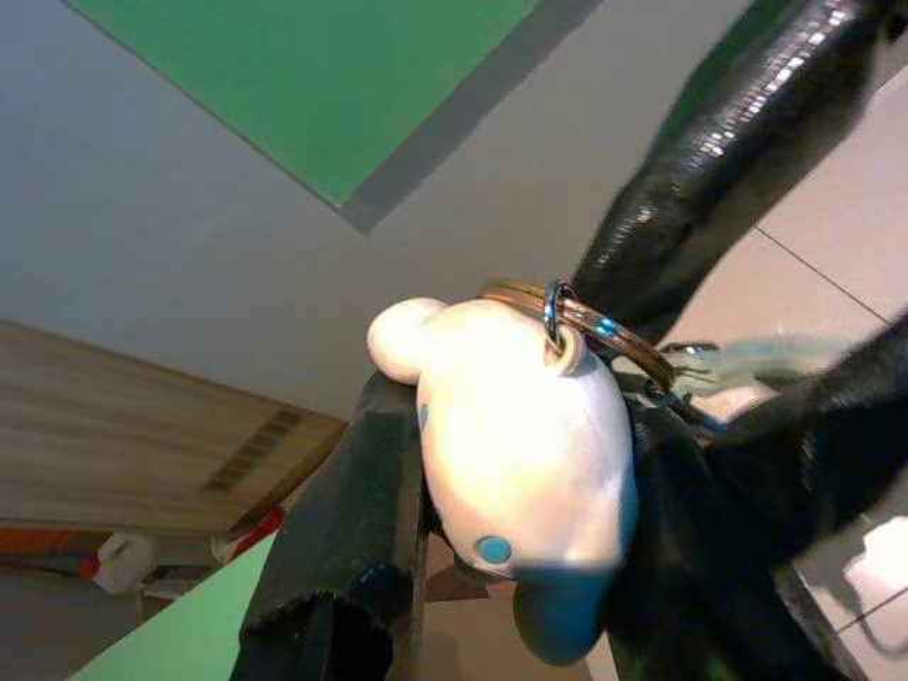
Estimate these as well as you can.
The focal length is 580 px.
Side to side, the width of the white plush charm at column 525, row 426 is about 2.4 centimeters.
At full length, the white plush charm at column 525, row 426 measures close to 3.4 centimeters.
The depth of the white plush charm at column 525, row 426 is 6.2 centimeters.
